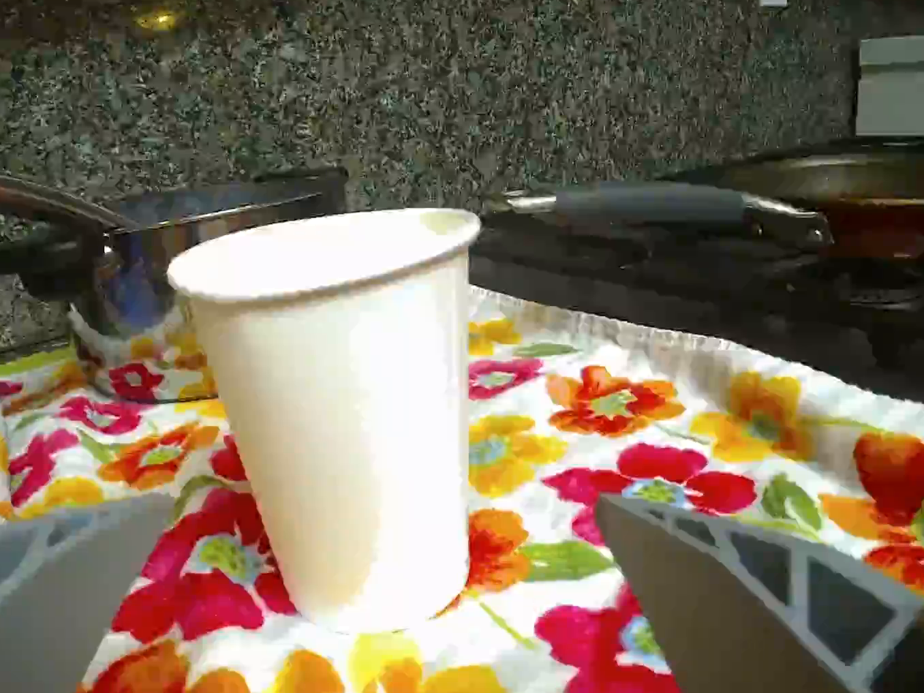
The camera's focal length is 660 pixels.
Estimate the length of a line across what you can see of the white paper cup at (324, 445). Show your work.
Real size ≈ 12.2 cm
Edges: (324, 217), (324, 625)
Size in pixels = 625 - 217 = 408 px
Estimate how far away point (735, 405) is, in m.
0.269
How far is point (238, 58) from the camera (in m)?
0.600
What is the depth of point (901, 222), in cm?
32.3
